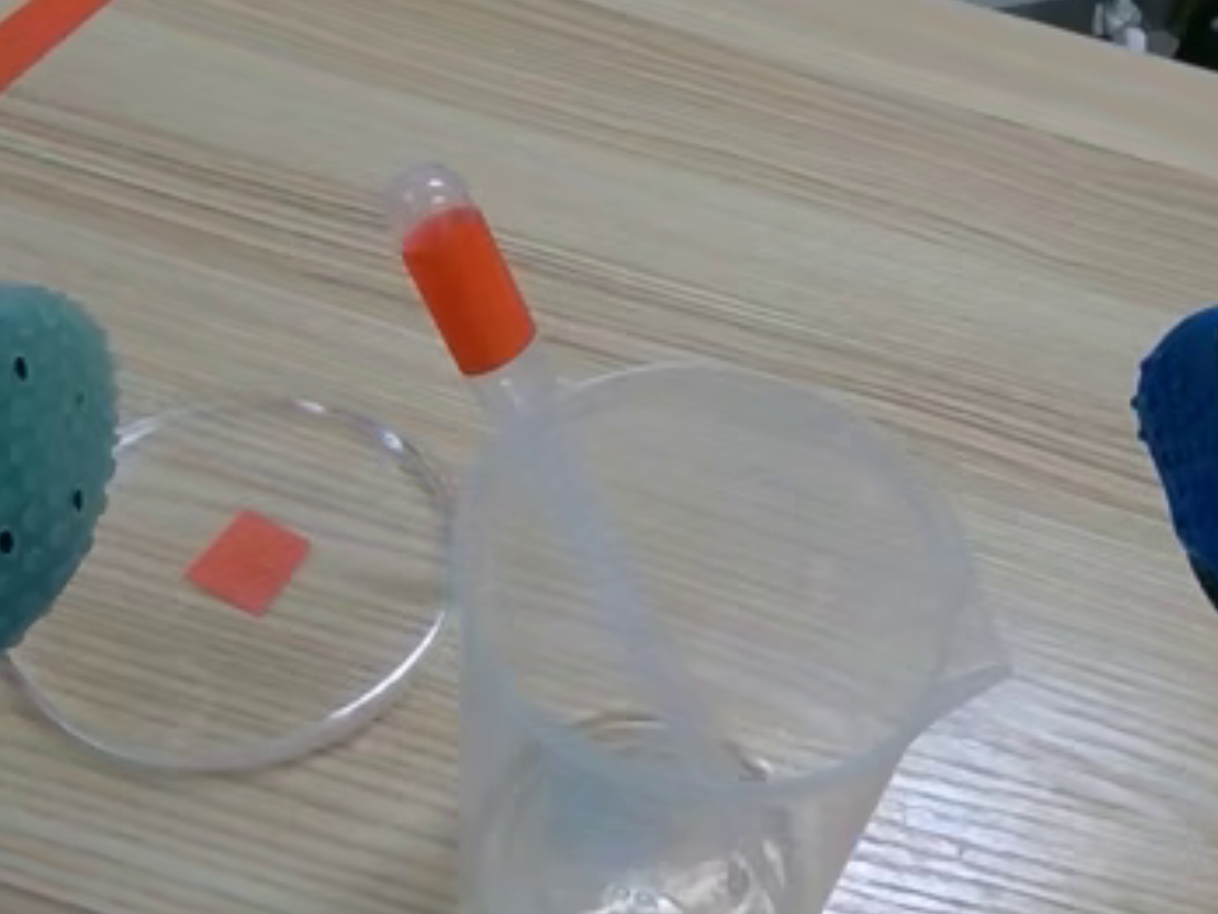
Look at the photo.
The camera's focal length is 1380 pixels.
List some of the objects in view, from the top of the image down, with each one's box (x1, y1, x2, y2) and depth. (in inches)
1. plastic dropper: [385, 165, 732, 777], 7.6 in
2. clear petri dish: [7, 399, 448, 774], 11.3 in

